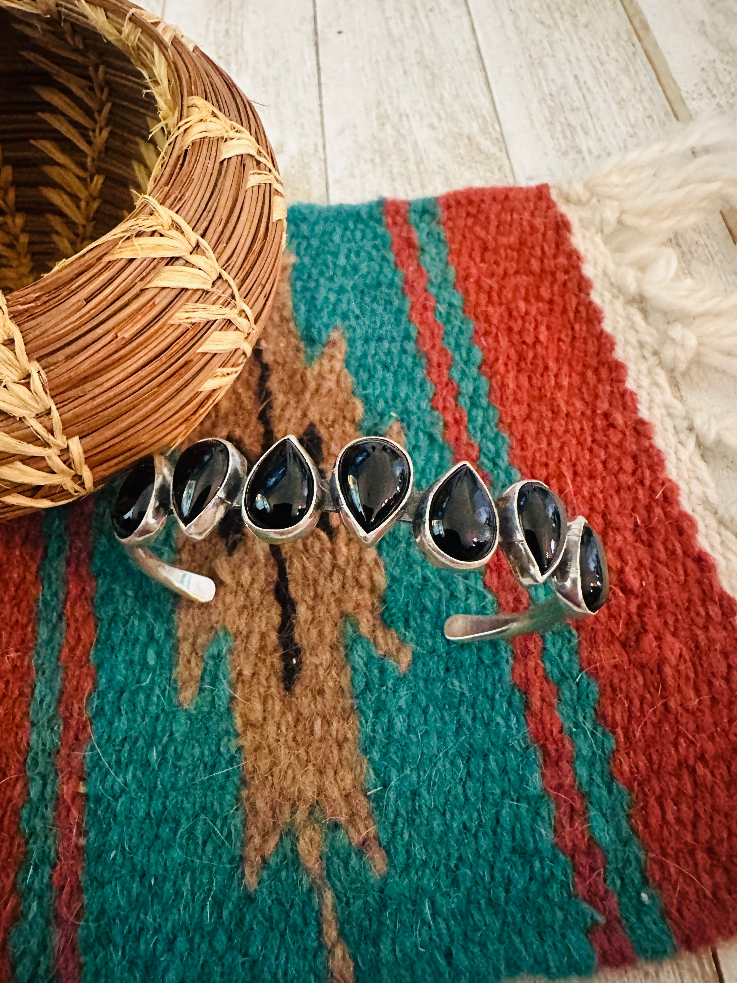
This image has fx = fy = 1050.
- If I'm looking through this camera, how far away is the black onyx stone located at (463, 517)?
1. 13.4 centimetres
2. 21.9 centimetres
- 1
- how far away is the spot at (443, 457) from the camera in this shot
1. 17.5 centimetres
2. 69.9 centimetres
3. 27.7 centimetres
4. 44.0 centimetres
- 1
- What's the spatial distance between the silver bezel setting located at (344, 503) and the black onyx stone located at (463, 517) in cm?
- 1.5 centimetres
